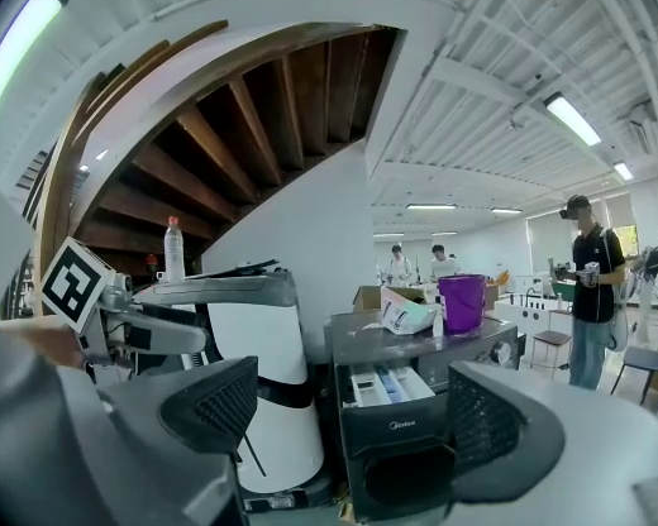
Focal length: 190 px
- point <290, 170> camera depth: 1.79 m
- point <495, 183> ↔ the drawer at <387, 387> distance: 4.24 m
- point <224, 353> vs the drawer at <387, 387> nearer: the drawer at <387, 387>
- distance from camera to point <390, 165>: 2.56 m
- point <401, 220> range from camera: 4.33 m
